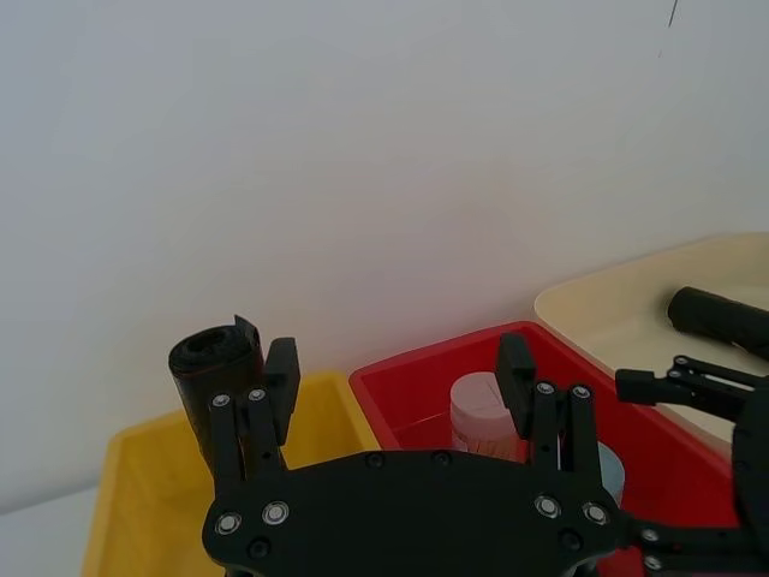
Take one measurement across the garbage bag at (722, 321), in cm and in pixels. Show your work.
Real size ≈ 4.4 cm
Edges: (716, 340), (729, 300)
Apparent size = √((729 − 716)² + (340 − 300)²) = 42 px
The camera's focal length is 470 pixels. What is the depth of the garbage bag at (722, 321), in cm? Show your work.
Depth = focal length × real size ÷ apparent size = 470 × 4.4 ÷ 42 = 49.2 cm
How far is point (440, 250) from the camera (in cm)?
41.7
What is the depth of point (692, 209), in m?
0.511
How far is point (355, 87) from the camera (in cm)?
33.2
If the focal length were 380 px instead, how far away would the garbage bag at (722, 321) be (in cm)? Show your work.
Depth = focal length × real size ÷ apparent size = 380 × 4.4 ÷ 42 = 39.8 cm
